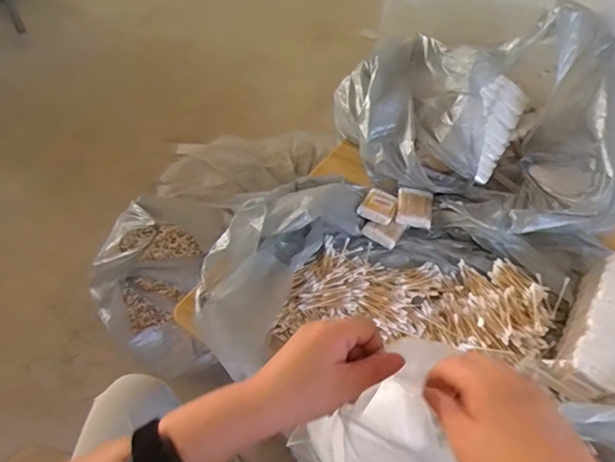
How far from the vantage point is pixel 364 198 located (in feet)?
2.572

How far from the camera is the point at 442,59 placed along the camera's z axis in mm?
862

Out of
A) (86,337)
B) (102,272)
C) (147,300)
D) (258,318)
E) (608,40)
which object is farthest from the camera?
(86,337)

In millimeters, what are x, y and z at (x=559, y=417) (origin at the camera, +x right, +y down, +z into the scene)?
(147, 109, 278)

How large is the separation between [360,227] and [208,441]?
0.481 meters

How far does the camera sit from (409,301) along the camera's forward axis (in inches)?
26.38

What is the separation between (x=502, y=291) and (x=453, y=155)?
22.7 cm

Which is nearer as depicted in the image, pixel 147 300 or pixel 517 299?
pixel 517 299

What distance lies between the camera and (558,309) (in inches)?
27.54

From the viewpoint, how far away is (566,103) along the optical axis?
779 millimetres

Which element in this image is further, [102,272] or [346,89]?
[102,272]

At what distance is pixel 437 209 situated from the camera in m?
0.782

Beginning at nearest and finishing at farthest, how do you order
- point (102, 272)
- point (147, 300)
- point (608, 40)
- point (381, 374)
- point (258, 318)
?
point (381, 374)
point (258, 318)
point (608, 40)
point (102, 272)
point (147, 300)

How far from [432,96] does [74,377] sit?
1.131 metres

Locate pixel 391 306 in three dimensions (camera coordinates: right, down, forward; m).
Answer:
(0.119, 0.108, 0.657)

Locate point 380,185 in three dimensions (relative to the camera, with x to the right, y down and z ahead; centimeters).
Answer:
(13.2, -8.4, 83.0)

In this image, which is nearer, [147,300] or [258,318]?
[258,318]

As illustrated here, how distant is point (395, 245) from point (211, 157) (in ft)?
2.850

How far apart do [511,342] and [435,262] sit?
0.157m

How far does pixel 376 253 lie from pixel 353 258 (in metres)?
0.042

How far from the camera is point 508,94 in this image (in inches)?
31.79

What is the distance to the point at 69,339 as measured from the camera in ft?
3.906

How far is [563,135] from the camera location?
2.584 feet
